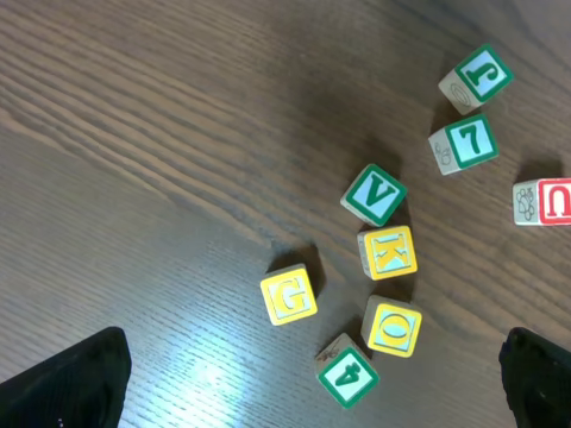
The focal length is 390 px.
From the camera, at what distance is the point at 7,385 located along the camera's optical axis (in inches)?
2.69

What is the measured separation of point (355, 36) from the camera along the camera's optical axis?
0.907 ft

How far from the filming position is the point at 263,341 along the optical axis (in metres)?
0.272

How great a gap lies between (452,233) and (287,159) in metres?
0.130

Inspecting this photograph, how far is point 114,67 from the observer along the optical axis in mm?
280

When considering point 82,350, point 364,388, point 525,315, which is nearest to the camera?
point 82,350

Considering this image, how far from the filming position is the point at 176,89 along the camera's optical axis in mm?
279

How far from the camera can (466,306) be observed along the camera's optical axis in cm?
26.9

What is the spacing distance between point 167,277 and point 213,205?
60 mm

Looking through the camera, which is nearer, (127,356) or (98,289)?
(127,356)

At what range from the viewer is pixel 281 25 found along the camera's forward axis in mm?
278

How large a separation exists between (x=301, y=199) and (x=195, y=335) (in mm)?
121

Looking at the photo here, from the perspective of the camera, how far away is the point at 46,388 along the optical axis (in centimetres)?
7.0

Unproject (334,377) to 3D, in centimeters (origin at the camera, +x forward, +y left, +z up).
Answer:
(24.1, -3.1, -10.3)

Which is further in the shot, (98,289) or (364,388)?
(98,289)

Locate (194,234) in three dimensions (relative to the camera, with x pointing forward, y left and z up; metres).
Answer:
(0.275, 0.063, -0.015)

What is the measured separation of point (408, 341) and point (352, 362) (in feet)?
0.124
